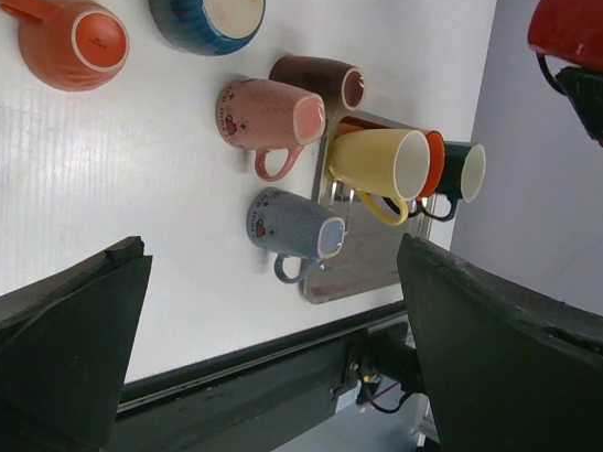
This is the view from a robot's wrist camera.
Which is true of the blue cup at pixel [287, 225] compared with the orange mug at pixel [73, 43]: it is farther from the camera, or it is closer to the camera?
farther
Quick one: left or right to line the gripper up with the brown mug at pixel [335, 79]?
right
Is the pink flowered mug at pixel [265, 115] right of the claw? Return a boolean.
false
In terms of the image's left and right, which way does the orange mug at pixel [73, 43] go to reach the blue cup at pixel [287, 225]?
right
